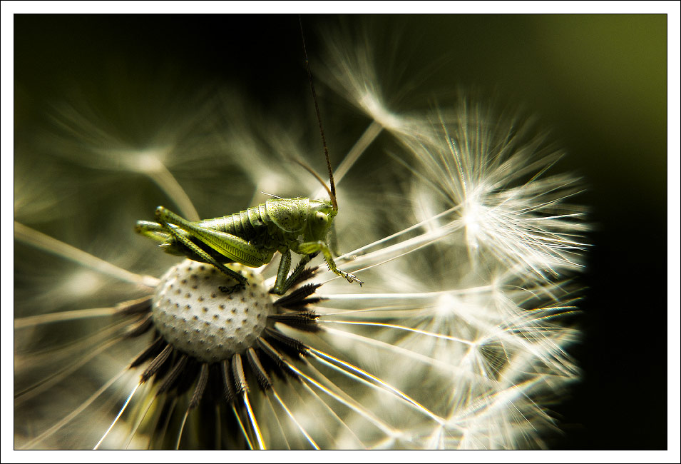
The range from the camera to the green grasshopper located at <255, 233> is three centimetres.
